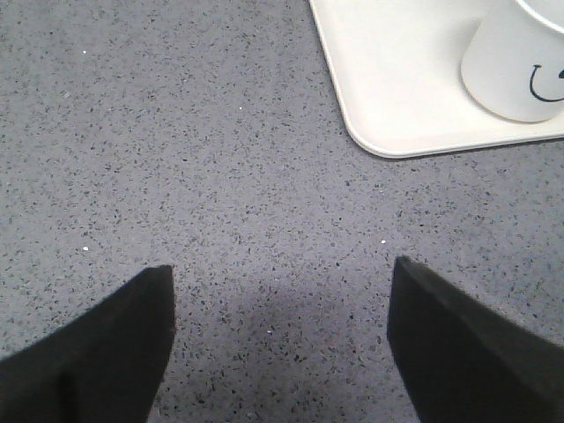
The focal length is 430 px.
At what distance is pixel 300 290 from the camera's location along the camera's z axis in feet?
0.869

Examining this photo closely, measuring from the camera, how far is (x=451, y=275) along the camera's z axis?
0.276 m

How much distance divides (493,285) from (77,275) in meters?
0.256

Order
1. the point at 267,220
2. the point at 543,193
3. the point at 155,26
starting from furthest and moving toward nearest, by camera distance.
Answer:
1. the point at 155,26
2. the point at 543,193
3. the point at 267,220

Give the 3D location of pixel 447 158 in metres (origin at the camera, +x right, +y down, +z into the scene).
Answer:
(0.119, -0.026, 0.317)

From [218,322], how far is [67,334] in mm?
180

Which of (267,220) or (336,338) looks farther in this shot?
(267,220)

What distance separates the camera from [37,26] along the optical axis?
1.138 feet

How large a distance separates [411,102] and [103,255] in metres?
0.246

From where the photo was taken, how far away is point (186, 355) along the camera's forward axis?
244mm

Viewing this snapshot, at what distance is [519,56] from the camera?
0.929 feet

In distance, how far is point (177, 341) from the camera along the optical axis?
24.6cm

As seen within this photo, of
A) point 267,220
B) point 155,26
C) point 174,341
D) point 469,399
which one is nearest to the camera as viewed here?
point 469,399

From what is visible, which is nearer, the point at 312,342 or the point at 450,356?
the point at 450,356

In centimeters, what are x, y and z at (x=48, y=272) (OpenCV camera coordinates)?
(-13.9, 4.7, 26.0)

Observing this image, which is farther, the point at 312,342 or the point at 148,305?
the point at 312,342

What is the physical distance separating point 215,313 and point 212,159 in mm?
105

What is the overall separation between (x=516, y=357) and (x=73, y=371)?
0.072m

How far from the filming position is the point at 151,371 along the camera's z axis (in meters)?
0.101

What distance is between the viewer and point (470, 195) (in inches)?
11.98

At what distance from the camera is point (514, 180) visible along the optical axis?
0.312 m

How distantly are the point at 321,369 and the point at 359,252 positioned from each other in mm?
75

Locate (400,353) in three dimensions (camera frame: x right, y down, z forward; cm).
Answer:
(3.0, 4.0, 11.0)
